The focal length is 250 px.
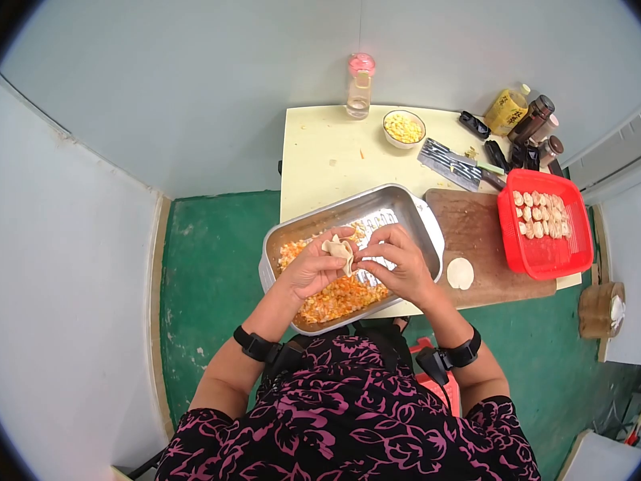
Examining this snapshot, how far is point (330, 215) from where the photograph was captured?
544mm

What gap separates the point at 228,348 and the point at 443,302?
0.32 meters

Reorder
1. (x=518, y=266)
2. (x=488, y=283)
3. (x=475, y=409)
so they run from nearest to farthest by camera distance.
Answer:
(x=475, y=409) < (x=518, y=266) < (x=488, y=283)

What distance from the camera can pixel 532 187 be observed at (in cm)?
50.2

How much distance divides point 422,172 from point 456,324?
43.0 centimetres

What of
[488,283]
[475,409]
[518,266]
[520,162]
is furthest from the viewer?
[520,162]

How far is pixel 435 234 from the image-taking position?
0.49 m

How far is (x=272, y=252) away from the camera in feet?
1.77

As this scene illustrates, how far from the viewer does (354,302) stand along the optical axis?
502mm

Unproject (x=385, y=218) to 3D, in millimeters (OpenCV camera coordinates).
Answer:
(154, -52, 572)

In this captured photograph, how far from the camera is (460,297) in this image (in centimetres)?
49.8

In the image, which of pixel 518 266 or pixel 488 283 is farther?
pixel 488 283

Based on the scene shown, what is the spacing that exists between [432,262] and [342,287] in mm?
206

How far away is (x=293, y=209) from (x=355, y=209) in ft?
0.49

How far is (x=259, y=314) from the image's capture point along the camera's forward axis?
346mm

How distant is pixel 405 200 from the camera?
53.0 cm

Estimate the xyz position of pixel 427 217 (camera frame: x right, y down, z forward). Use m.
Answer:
(0.231, -0.050, 0.499)

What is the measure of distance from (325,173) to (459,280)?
1.374 ft

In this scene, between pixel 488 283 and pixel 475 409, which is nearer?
pixel 475 409

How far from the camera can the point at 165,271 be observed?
1.29 meters

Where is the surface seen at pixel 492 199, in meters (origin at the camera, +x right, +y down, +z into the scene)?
(0.455, -0.110, 0.533)

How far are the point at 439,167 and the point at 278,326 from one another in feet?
1.83

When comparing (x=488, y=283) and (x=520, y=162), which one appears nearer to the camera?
(x=488, y=283)
